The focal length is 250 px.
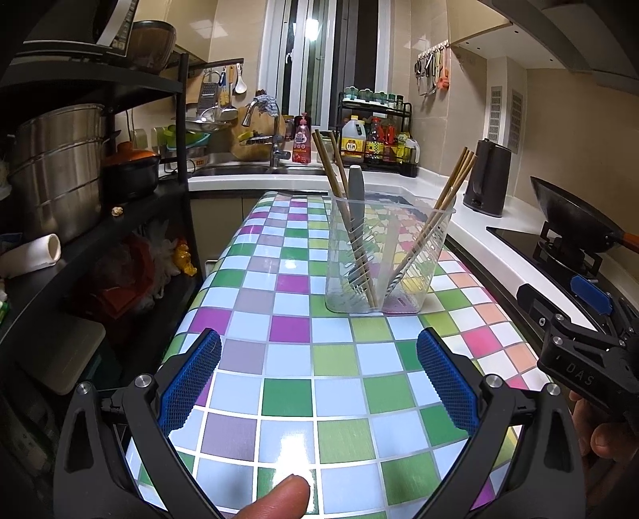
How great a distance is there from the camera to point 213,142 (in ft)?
3.861

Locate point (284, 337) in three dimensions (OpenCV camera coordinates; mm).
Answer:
(-41, 91, 277)

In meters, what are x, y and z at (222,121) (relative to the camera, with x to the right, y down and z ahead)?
(-0.524, -0.747, 1.100)

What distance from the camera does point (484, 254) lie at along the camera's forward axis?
42.0cm

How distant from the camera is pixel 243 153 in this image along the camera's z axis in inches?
47.21

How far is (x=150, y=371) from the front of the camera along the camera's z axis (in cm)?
49.9

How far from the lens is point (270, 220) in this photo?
22.82 inches

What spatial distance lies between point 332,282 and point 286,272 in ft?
0.364

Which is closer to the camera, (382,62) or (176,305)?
(176,305)

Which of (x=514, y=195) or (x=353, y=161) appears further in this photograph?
(x=353, y=161)

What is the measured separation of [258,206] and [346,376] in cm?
56.0

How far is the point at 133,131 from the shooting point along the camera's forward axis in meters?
0.735

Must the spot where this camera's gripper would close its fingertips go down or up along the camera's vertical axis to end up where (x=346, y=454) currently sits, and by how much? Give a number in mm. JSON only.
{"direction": "down", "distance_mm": 128}

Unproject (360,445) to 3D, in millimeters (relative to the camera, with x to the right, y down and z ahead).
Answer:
(35, 160, 165)

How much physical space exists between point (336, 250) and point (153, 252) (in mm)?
786

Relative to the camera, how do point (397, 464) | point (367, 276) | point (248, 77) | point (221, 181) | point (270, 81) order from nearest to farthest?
1. point (397, 464)
2. point (367, 276)
3. point (221, 181)
4. point (248, 77)
5. point (270, 81)

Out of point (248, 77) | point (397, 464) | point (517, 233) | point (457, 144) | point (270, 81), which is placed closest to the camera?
point (397, 464)

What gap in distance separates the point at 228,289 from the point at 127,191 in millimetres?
534

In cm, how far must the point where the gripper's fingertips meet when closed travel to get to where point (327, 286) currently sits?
18.2

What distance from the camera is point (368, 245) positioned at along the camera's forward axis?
28.0cm

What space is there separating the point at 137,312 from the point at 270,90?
4.485 ft

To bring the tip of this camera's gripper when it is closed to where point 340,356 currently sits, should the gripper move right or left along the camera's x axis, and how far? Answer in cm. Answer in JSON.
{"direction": "right", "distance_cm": 2.3}

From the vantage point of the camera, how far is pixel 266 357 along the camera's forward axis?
0.247m

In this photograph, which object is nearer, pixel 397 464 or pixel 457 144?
pixel 397 464

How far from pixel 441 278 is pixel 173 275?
940 millimetres

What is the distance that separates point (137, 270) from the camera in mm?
600

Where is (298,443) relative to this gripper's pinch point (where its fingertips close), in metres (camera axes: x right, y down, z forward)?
(-0.018, 0.120, 0.034)
